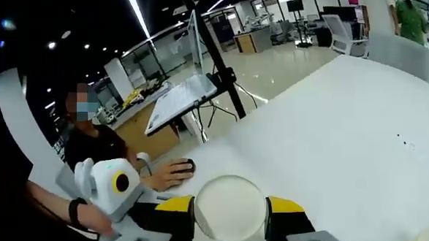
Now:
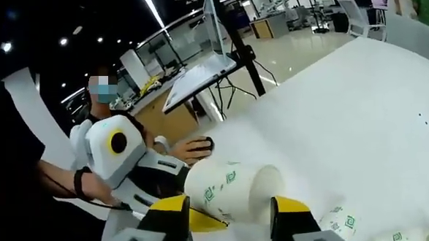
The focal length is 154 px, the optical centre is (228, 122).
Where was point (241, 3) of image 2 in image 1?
[227, 16]
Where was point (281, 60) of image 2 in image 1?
[263, 75]
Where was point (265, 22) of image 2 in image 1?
[249, 36]
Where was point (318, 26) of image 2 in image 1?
[301, 40]
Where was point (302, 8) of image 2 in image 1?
[286, 22]
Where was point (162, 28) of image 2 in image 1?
[148, 38]
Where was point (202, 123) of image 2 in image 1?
[183, 137]
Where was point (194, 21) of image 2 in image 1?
[179, 33]
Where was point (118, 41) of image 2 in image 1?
[104, 49]
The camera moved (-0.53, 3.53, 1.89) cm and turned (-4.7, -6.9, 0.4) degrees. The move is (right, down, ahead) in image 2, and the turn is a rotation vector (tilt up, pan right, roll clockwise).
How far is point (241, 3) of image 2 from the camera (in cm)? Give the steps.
In image 1: (227, 16)
Lens distortion: too large to triangulate
Depth ≈ 448.7 cm
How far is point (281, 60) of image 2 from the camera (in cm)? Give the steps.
In image 1: (263, 75)
Lens distortion: too large to triangulate
Depth ≈ 255.9 cm
